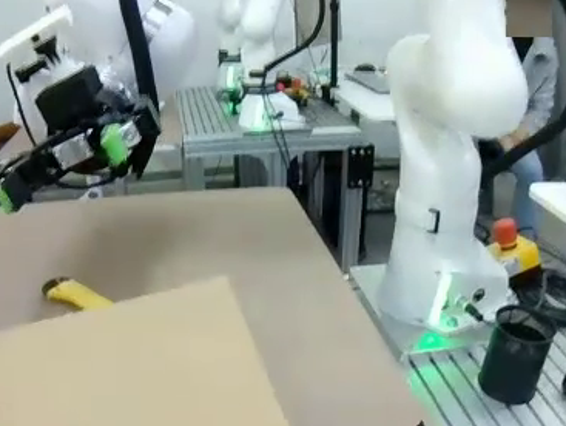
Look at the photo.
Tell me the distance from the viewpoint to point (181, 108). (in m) 2.141m
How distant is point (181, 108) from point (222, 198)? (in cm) 139.7cm
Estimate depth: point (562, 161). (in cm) 326.2cm
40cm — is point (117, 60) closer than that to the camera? No
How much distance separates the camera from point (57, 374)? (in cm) 31.3cm
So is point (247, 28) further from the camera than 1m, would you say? Yes
